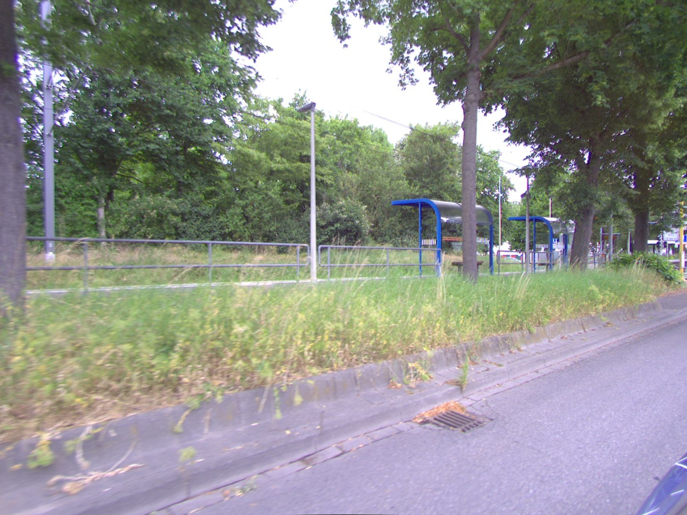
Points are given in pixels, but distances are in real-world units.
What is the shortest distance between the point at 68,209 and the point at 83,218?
0.64m

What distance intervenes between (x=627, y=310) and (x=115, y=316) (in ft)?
33.2

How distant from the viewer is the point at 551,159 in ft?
40.7

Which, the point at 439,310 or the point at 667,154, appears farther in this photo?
the point at 667,154

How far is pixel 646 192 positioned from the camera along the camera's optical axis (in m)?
18.2

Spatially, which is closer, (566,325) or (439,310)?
(439,310)

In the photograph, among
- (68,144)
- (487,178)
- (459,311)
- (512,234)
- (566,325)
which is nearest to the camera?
(459,311)

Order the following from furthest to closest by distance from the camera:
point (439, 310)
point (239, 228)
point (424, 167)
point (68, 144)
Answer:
1. point (424, 167)
2. point (239, 228)
3. point (68, 144)
4. point (439, 310)

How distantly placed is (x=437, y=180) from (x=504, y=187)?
43.5 feet

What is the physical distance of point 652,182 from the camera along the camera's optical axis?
686 inches

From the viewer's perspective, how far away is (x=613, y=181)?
667 inches

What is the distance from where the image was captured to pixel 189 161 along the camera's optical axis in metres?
24.7

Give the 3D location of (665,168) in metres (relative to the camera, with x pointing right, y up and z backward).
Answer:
(12.03, 3.21, -15.81)

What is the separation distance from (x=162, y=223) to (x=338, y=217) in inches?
391

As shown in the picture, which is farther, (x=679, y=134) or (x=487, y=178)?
(x=487, y=178)

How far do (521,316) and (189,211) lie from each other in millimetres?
18255

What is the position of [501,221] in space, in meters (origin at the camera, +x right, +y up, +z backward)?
(14.33, 3.14, -38.54)

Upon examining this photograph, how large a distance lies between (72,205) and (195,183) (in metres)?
5.29

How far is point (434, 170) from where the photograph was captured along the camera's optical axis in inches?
1232

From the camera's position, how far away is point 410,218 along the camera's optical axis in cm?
3235

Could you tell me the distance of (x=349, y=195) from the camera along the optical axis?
98.4 ft

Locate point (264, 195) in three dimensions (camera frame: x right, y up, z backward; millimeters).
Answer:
(-4180, 3153, -22494)

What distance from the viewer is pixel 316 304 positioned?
507cm
